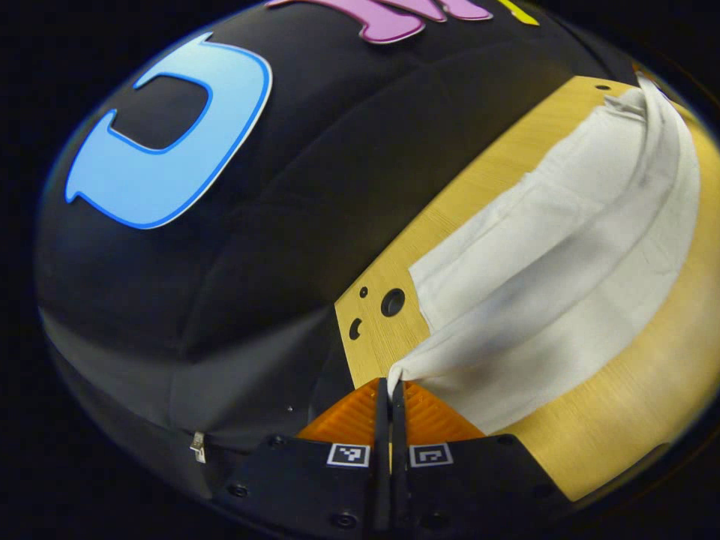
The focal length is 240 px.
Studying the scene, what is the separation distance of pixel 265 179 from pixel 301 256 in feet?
0.518

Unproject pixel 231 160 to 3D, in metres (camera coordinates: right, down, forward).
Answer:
(-0.153, -0.141, 0.221)

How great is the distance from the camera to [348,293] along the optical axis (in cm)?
53.0

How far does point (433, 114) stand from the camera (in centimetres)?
27.0

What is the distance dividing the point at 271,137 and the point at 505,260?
333mm

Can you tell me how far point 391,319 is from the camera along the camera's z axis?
395mm

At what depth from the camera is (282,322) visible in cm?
47.4

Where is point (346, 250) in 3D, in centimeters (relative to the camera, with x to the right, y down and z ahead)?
(-2.4, -4.0, 42.2)

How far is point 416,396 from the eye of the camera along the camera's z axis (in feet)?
0.343

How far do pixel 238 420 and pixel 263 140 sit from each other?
59.7 centimetres

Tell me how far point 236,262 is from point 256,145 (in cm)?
19.1

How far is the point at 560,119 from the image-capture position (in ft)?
0.873

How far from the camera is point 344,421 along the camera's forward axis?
3.35 inches

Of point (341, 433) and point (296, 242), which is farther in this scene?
point (296, 242)

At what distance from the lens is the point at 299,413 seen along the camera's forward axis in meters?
0.469

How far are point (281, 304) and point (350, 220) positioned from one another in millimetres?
220

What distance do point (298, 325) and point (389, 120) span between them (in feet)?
1.523

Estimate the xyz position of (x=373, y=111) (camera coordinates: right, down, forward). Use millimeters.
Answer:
(9, -231, 245)

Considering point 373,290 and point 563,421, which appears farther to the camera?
point 373,290

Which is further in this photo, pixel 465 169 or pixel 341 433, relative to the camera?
pixel 465 169

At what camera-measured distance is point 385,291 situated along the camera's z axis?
443 millimetres

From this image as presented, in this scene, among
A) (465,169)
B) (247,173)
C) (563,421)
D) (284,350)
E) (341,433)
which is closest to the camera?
(341,433)

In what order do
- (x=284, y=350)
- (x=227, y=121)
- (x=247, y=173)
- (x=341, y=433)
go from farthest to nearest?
(x=284, y=350), (x=247, y=173), (x=227, y=121), (x=341, y=433)
